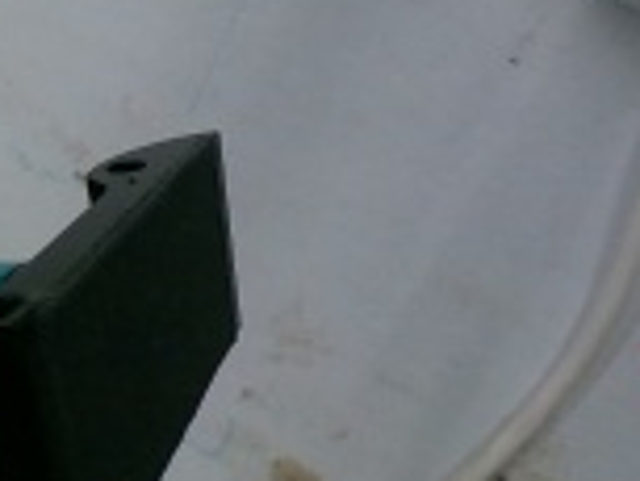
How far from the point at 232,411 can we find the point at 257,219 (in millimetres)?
58

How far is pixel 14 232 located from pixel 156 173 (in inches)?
8.09

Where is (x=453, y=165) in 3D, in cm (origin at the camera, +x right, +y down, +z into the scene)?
(3.7, -2.1, 25.0)

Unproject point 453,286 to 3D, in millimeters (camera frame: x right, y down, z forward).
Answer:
(38, 13, 255)

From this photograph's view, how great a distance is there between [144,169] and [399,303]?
16.6cm

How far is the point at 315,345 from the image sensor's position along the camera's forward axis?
0.885 feet

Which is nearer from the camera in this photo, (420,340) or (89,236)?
(89,236)

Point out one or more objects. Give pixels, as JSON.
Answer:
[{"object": "cord", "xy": [596, 345]}]

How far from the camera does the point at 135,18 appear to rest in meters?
0.270

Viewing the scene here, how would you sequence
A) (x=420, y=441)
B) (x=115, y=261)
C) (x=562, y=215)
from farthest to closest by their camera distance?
(x=420, y=441) → (x=562, y=215) → (x=115, y=261)

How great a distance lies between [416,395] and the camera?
0.263 meters

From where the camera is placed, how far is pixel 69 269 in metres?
0.081

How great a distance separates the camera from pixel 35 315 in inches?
2.95

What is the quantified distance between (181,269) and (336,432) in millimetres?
181

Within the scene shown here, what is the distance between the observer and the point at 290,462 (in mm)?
278

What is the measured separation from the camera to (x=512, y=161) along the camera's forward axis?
24.5cm

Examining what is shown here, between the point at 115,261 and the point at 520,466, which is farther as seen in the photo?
the point at 520,466

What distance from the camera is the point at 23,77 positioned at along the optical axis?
28.3 centimetres
